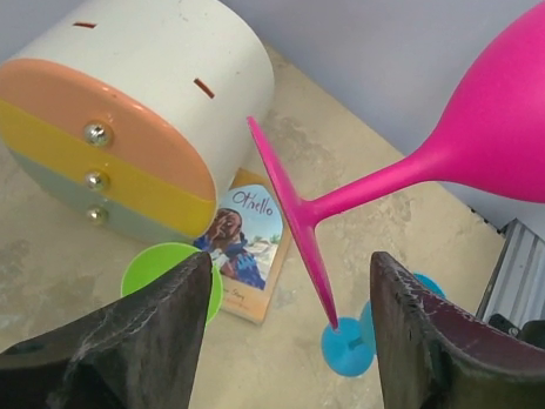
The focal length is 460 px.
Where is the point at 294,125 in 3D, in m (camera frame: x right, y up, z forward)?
(0.036, 0.130, 0.742)

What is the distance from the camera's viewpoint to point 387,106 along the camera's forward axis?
783 millimetres

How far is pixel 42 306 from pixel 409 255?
19.24 inches

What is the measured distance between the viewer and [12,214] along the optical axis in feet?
1.812

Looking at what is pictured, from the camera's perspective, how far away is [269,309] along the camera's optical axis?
0.589 metres

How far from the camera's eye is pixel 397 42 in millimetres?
696

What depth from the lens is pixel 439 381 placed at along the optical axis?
0.228 feet

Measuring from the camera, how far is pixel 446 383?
0.217 ft

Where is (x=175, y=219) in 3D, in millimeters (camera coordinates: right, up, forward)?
(-98, -15, 478)

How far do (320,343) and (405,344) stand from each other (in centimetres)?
51.7

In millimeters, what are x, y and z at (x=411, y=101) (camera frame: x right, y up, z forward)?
(235, 174, 748)

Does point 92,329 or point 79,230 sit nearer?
point 92,329

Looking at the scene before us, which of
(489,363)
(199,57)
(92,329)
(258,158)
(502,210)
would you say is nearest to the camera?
(489,363)

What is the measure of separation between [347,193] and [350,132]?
642 millimetres

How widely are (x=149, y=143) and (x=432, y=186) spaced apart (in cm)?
53.8

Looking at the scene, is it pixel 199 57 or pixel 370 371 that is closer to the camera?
pixel 199 57

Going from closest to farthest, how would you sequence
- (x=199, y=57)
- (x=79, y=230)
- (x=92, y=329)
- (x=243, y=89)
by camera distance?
(x=92, y=329) < (x=199, y=57) < (x=243, y=89) < (x=79, y=230)

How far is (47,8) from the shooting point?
61.9 cm

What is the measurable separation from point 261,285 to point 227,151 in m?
0.220

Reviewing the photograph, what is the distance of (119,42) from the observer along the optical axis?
0.392 meters

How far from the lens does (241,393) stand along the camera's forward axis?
53.4 centimetres

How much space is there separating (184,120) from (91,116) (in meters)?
0.080

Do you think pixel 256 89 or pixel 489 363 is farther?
pixel 256 89
